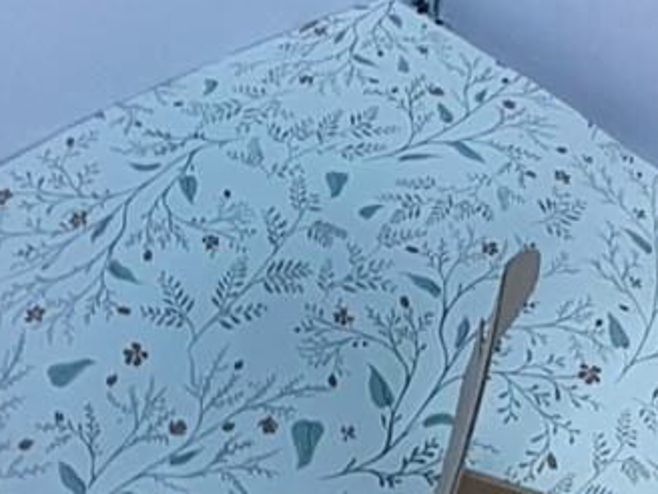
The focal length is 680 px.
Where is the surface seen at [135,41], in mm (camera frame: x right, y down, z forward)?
(-169, -181, 568)

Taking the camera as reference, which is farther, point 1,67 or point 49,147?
point 49,147

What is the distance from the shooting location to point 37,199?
51.0 cm

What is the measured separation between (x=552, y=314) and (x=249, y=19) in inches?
15.87

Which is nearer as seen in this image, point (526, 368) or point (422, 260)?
point (526, 368)

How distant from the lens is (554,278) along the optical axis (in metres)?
0.513

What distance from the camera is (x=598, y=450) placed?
0.418m

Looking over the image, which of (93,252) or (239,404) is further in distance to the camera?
(93,252)

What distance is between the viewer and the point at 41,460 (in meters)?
0.375

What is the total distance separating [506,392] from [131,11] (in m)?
0.426

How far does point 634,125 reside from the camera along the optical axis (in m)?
0.688

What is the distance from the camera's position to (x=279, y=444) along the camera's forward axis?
401mm

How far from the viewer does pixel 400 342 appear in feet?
1.507

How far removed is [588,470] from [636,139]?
0.425 m

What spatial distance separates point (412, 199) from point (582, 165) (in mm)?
184

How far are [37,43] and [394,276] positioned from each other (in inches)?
13.17

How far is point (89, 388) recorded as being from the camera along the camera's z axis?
1.350 feet

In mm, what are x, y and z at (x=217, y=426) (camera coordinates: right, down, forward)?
(-69, 109, 404)

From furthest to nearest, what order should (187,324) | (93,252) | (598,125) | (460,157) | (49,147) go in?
1. (598,125)
2. (460,157)
3. (49,147)
4. (93,252)
5. (187,324)

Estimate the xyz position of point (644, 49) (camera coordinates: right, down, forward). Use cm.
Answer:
(32.3, -21.0, 63.9)

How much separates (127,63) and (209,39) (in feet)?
0.294

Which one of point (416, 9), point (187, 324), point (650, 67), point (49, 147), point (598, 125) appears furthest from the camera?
point (416, 9)

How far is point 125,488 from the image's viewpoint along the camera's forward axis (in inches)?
14.63
